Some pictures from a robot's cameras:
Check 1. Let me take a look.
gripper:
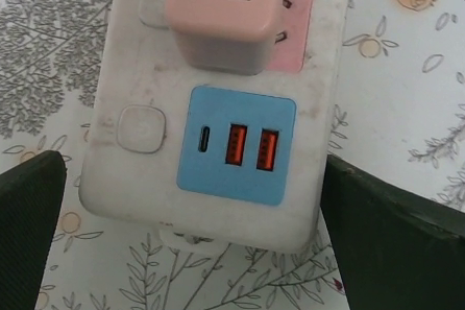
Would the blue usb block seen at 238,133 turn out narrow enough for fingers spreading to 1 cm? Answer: no
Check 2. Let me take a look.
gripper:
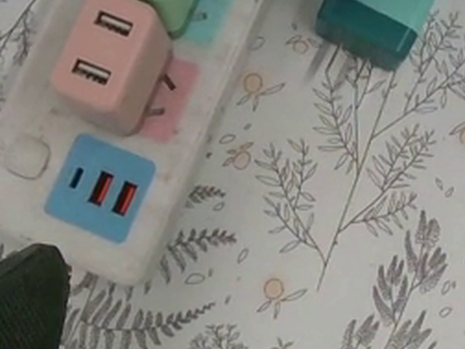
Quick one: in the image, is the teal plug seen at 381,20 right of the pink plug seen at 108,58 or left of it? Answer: right
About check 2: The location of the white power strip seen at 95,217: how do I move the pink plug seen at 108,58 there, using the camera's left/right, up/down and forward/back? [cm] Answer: left by 1.4 cm, down by 5.5 cm and forward by 3.9 cm
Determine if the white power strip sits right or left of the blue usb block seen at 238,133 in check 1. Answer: left
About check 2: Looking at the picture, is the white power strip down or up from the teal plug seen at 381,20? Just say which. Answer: down
